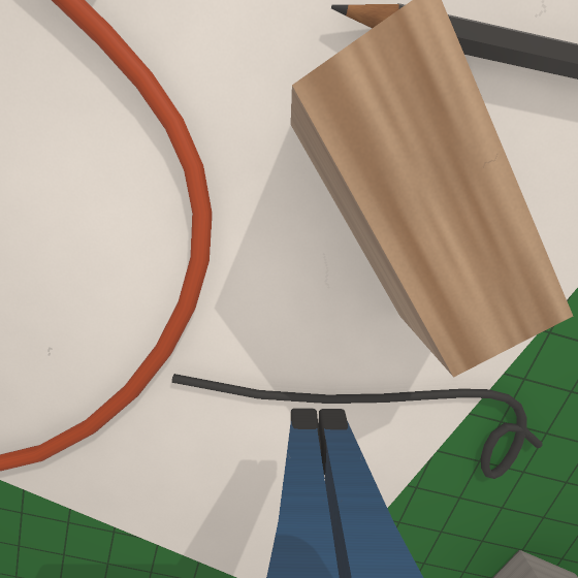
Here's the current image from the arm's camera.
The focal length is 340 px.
the pencil located at 488,40 depth along approach from the gripper tips:
24 mm
distance camera to the block located at 428,188:
74 mm
fingertip-to-pixel 227,228 distance:
70 mm
pixel 212,328 forward separation from fingertips along the approach axis:
33 mm
gripper-frame in-plane TCP move to the pencil located at 488,40:
48 mm right, 107 mm up
left/right shift for the block located at 428,188:
22 mm right
